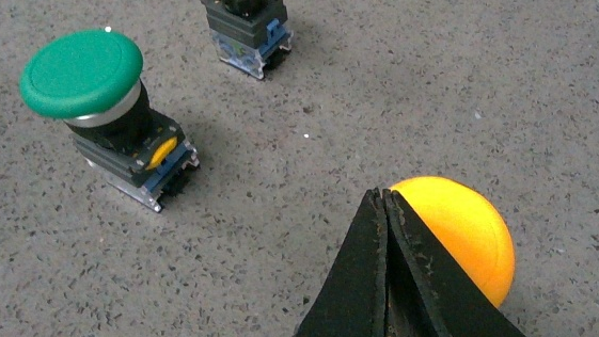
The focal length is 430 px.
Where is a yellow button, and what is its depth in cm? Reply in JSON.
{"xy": [466, 242], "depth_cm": 10.6}
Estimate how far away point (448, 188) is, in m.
0.116
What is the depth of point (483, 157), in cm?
21.2
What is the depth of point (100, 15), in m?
0.275
